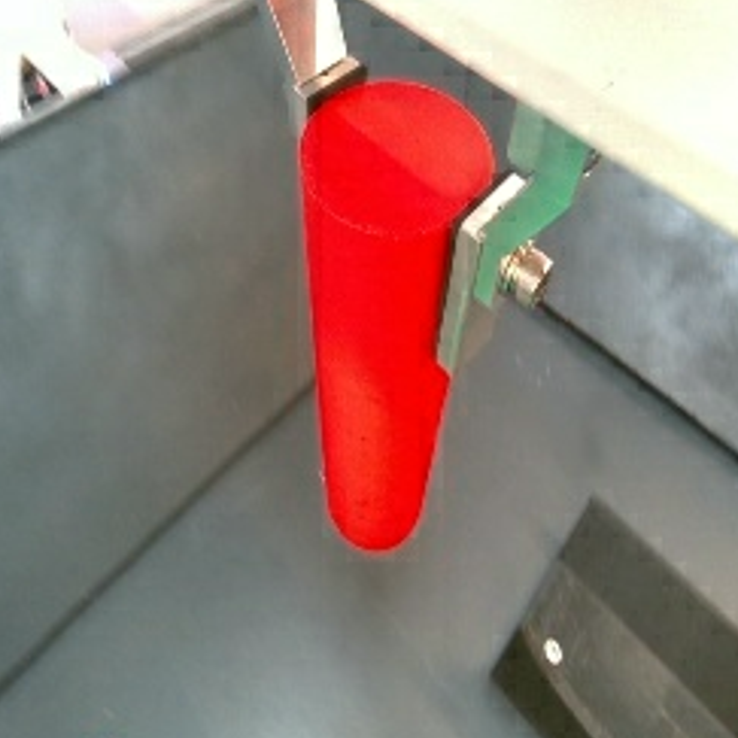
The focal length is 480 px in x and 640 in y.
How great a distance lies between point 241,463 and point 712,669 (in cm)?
32.0

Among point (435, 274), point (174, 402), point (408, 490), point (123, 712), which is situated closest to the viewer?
point (435, 274)

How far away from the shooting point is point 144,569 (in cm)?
32.7

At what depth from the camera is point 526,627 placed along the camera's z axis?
0.298 metres

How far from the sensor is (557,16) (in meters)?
0.074

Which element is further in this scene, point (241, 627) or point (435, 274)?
point (241, 627)

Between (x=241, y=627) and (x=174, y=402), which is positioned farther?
(x=174, y=402)

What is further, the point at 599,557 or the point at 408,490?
the point at 599,557

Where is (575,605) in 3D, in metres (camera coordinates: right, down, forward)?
(0.134, 0.115, 0.307)

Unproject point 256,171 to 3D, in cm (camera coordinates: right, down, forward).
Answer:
(-8.7, -11.4, 36.5)

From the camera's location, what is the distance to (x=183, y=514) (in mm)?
345

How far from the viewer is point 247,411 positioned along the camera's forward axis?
367mm

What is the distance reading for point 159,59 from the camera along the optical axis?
0.332m

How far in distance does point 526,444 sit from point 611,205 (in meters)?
0.169

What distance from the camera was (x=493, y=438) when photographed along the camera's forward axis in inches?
14.75

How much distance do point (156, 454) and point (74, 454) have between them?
50 mm

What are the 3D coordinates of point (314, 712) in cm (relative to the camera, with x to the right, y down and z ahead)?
(-3.3, 15.6, 28.5)

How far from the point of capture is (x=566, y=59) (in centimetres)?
7.3

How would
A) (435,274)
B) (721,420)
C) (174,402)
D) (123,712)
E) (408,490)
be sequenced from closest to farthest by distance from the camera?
(435,274) < (408,490) < (123,712) < (174,402) < (721,420)

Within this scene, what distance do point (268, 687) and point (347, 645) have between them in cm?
5.2

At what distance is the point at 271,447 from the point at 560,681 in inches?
8.98

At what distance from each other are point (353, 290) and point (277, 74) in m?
0.307

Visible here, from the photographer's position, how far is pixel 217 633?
0.307 meters
